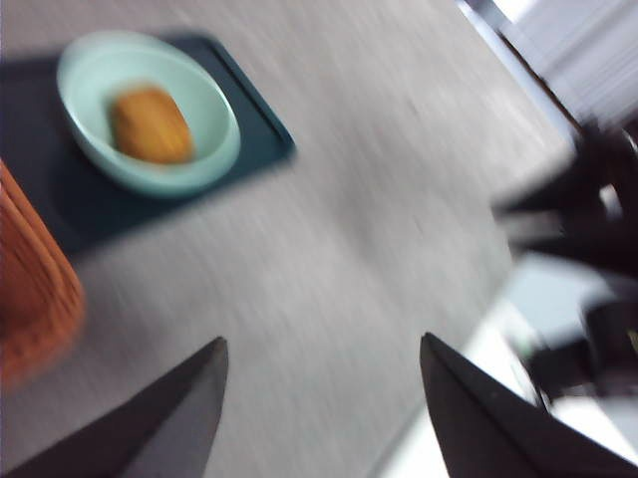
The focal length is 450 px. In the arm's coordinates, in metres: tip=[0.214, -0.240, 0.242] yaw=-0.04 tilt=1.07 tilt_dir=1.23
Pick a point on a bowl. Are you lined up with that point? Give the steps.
Bowl: pixel (105, 64)
Spot straight below the gripper: (160, 475)
Error right in the picture ≈ -0.113 m
Error up in the picture ≈ 0.270 m
Picture right, in the arm's axes = (cos(yaw), sin(yaw)) = (cos(-0.04), sin(-0.04)) = (0.999, -0.040)
Picture up, in the arm's axes = (-sin(yaw), cos(yaw)) = (0.040, 0.999)
Move = error right * picture right + error up * picture up = -0.113 * (0.999, -0.040) + 0.270 * (0.040, 0.999) = (-0.102, 0.274) m
Target = tip + move = (0.214, -0.240) + (-0.102, 0.274) = (0.112, 0.034) m
Distance to move = sqrt((-0.102)^2 + 0.274^2) = 0.292 m
Lined up (within 0.02 m)? 0.292 >= 0.02, so no
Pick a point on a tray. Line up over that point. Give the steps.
Tray: pixel (85, 209)
Spot straight below the gripper: (160, 475)
Error right in the picture ≈ -0.093 m
Error up in the picture ≈ 0.163 m
Picture right, in the arm's axes = (cos(yaw), sin(yaw)) = (cos(-0.04), sin(-0.04)) = (0.999, -0.040)
Picture up, in the arm's axes = (-sin(yaw), cos(yaw)) = (0.040, 0.999)
Move = error right * picture right + error up * picture up = -0.093 * (0.999, -0.040) + 0.163 * (0.040, 0.999) = (-0.086, 0.167) m
Target = tip + move = (0.214, -0.240) + (-0.086, 0.167) = (0.128, -0.073) m
Distance to move = sqrt((-0.086)^2 + 0.167^2) = 0.188 m
Lined up already (within 0.02 m)? 0.188 >= 0.02, so no
